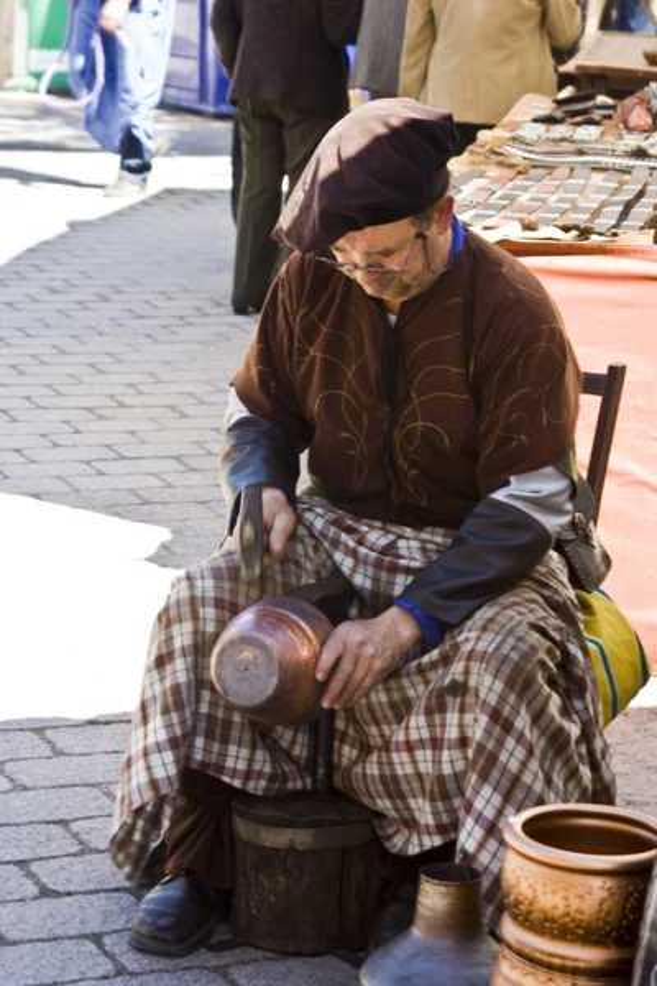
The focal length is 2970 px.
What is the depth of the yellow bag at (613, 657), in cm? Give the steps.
Endpoints: (577, 590), (607, 727)
Real size ≈ 25.3 cm
Size in pixels = √((607 − 577)² + (727 − 590)²) = 140 px
Depth = focal length × real size ÷ size in pixels = 2970 × 25.3 ÷ 140 = 536.7 cm
